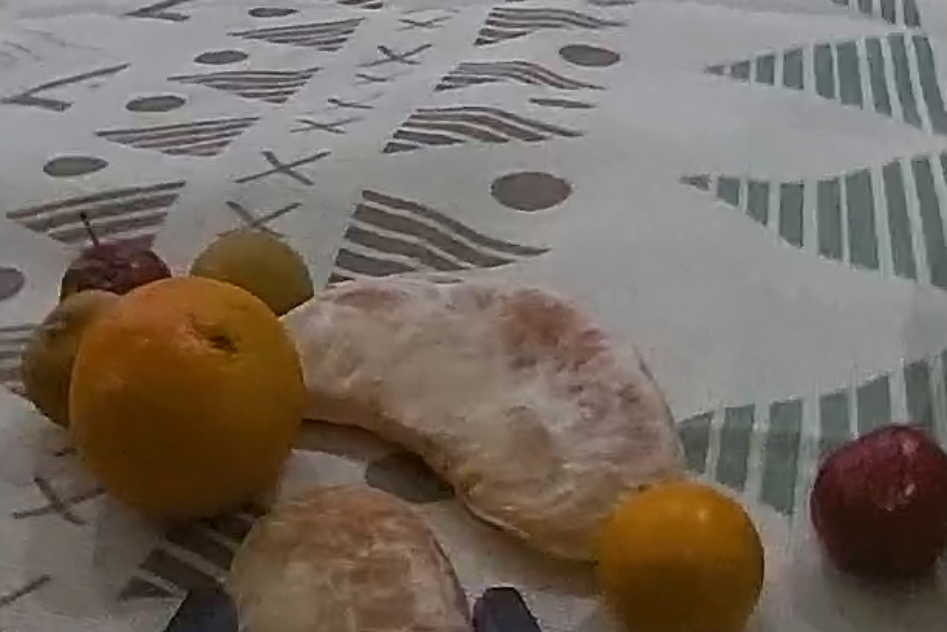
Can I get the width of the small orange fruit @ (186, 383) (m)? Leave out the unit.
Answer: 0.041
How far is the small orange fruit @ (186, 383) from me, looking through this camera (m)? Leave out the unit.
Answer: 0.189
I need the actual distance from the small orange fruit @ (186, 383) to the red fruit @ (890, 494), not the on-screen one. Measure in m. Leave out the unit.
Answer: 0.114
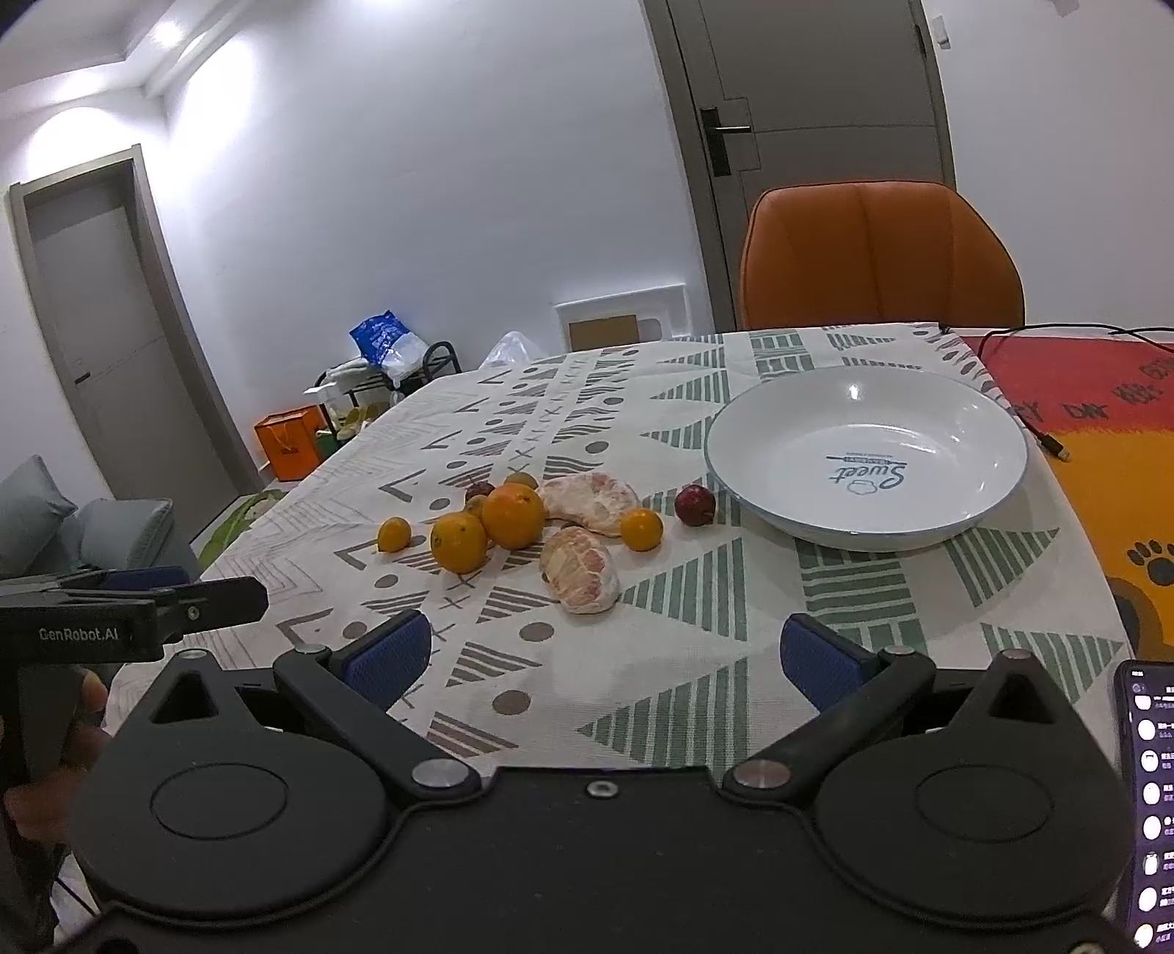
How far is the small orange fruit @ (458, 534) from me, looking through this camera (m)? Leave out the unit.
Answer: 0.335
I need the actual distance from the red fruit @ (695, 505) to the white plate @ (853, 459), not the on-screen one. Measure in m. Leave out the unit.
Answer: 0.121
